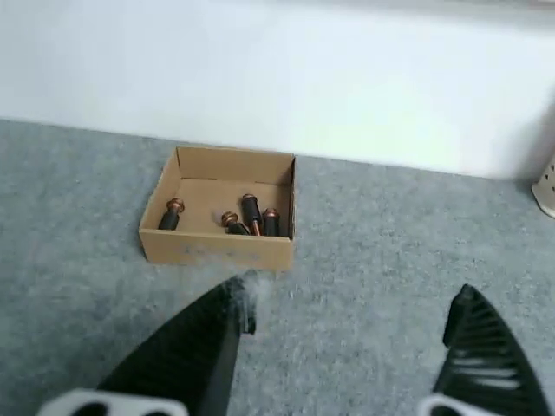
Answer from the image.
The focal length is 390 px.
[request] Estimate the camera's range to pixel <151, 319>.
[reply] 362 millimeters.
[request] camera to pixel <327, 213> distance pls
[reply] 471 millimeters.
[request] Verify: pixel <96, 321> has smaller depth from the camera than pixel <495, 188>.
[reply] Yes.
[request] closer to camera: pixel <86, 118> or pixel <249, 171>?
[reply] Pixel <249, 171>.
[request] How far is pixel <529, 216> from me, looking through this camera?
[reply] 482 millimeters.
